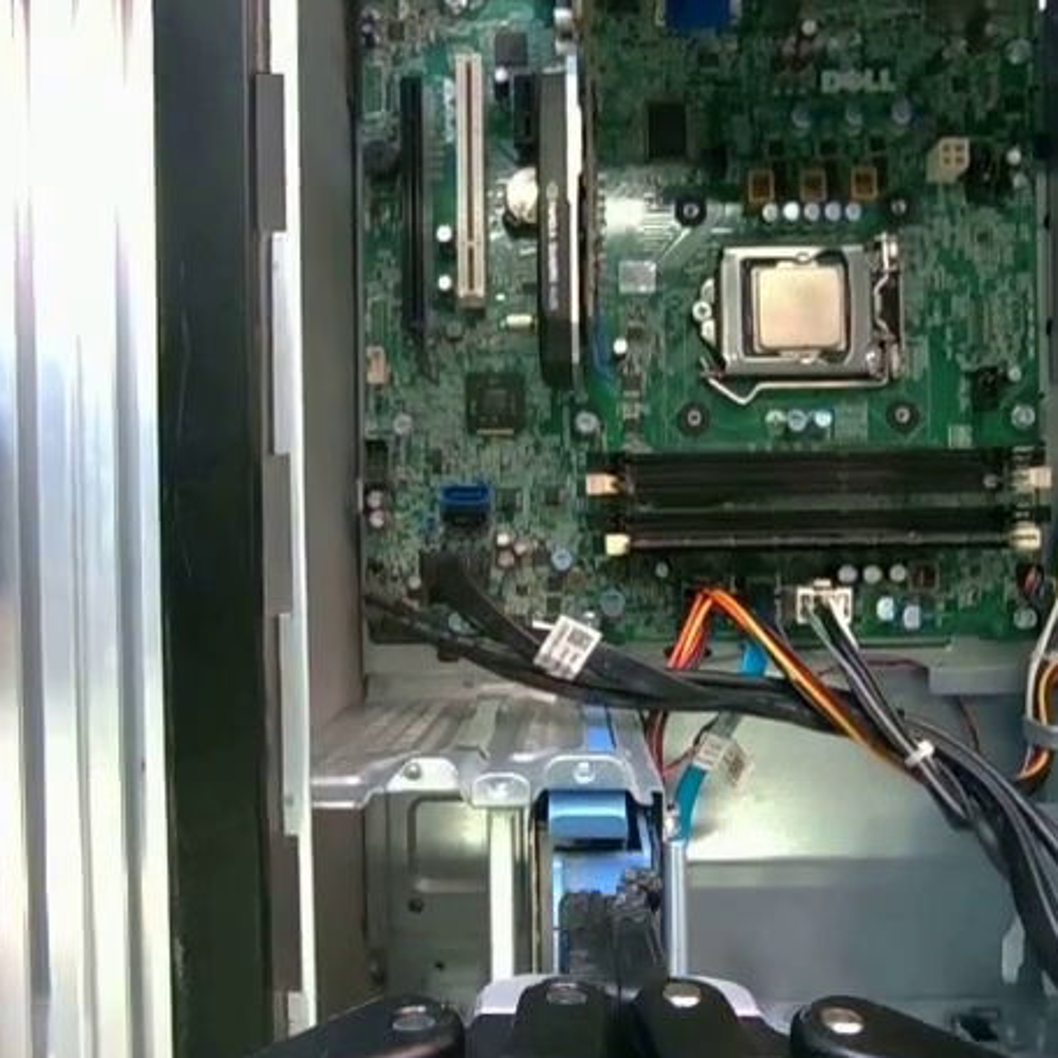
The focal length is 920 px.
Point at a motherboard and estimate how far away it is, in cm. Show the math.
Pixel: (703, 331)
Endpoints: (366, 320), (1038, 320)
Size in the image = 1038 − 366 = 672 px
Actual size ≈ 24.4 cm
Distance from the camera = focal length × actual size ÷ size in the image = 920 × 24.4 ÷ 672 = 33.4 cm
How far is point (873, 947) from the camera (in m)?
0.351
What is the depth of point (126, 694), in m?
0.355
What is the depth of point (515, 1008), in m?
0.116
